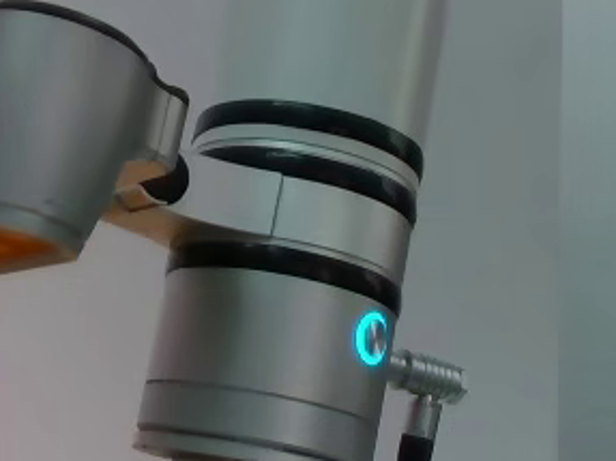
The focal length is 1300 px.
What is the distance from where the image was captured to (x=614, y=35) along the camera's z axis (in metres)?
2.722

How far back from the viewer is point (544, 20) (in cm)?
86.4

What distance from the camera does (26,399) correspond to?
90.5 cm

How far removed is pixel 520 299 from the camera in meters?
0.859

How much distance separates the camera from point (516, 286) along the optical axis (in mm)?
860

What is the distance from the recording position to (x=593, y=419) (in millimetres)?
2720

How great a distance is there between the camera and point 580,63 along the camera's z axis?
273.8 cm

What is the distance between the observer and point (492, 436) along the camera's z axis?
0.858 meters

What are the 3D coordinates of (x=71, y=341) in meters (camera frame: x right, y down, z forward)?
(-0.164, 0.078, 0.901)

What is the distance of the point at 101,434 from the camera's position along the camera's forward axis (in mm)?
894

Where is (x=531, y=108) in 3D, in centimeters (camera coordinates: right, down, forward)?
(14.5, -7.9, 86.3)
